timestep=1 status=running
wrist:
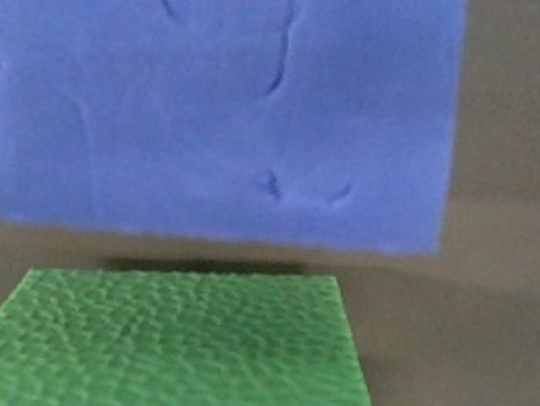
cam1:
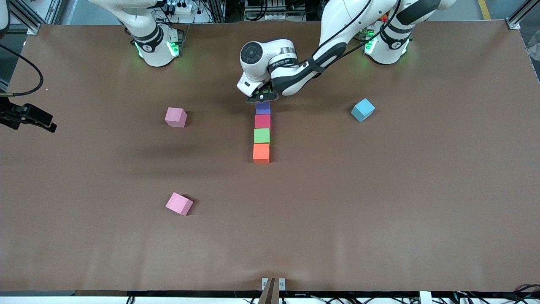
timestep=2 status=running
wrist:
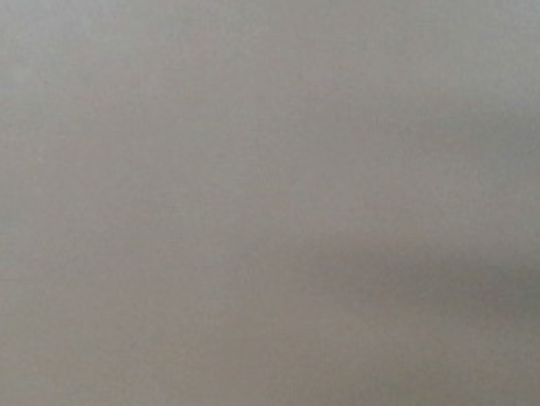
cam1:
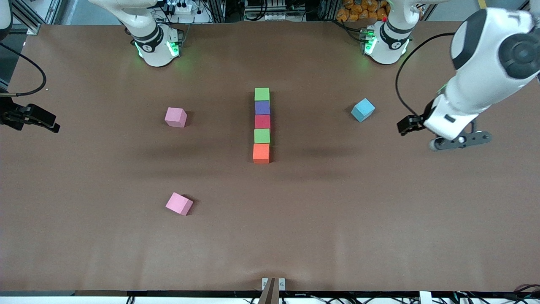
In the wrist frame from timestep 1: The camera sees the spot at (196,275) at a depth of 164 mm.
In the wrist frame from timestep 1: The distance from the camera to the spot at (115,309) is 143 mm.
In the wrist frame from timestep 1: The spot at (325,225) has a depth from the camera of 103 mm.
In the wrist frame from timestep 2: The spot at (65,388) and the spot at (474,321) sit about 271 mm from each other.
